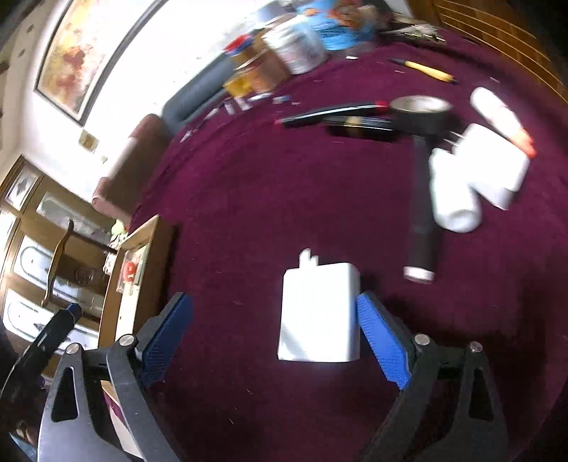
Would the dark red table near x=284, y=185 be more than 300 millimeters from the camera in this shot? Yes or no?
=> No
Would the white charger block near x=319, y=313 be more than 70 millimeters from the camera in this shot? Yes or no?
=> Yes
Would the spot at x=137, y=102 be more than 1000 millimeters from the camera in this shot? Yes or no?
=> Yes
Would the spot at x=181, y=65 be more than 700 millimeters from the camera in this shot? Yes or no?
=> Yes
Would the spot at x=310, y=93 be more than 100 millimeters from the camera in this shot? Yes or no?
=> Yes
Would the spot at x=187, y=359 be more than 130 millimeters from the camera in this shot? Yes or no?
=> Yes
